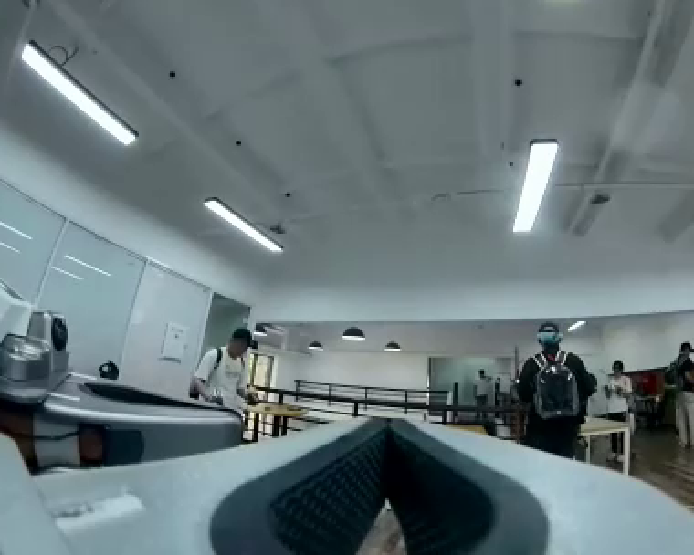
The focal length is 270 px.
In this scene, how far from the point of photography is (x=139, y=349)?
2953 millimetres

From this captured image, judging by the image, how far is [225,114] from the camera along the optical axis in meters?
2.610

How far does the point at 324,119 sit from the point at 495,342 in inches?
204.48

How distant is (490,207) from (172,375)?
4.752 meters

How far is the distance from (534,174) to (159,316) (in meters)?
4.244

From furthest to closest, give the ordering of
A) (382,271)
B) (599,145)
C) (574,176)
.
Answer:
(382,271)
(574,176)
(599,145)

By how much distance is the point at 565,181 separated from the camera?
2.525 m

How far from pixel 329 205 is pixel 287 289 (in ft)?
5.534

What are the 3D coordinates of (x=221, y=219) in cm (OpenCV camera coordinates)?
(-194.7, -88.3, 414.9)

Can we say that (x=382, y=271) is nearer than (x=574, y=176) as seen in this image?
No

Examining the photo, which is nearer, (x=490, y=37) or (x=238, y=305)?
(x=490, y=37)

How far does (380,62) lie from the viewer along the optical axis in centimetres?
193.7

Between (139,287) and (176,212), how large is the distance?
1117 mm

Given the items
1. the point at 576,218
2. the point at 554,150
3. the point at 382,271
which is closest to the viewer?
the point at 554,150

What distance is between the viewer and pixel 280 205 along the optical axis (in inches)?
154.61

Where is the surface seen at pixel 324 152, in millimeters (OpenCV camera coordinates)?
(-284, -1421, 3017)

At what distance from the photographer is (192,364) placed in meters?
3.614

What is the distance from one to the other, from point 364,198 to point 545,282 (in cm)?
274.2

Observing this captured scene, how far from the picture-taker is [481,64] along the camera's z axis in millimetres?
1727

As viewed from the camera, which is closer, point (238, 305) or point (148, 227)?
point (148, 227)

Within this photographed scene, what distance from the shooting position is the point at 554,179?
101.71 inches

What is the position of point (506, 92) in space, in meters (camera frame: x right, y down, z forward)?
(1.315, -1.619, 1.863)

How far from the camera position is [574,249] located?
307.5cm
